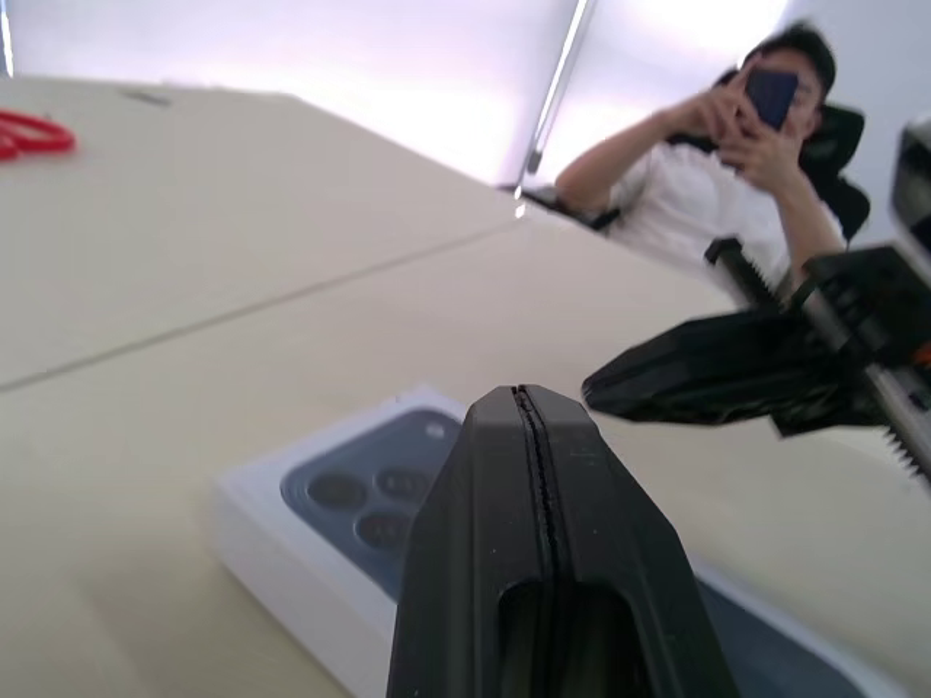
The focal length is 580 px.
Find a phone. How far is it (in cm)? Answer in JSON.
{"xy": [771, 90], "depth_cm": 86.5}
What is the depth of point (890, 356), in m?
0.16
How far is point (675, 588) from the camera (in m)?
0.06
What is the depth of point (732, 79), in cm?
90.5
